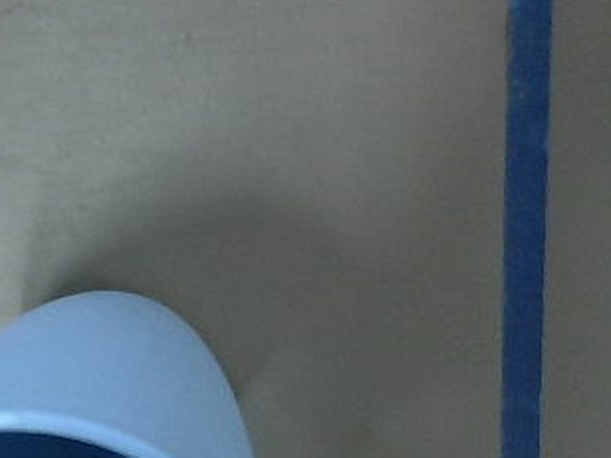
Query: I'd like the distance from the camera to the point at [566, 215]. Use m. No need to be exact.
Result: 0.23 metres
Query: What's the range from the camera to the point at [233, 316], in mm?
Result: 235 millimetres
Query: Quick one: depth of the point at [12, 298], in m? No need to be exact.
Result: 0.23 metres
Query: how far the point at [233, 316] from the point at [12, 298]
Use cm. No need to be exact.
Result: 6 centimetres
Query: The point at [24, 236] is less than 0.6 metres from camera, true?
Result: yes
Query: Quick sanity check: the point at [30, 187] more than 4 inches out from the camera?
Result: yes
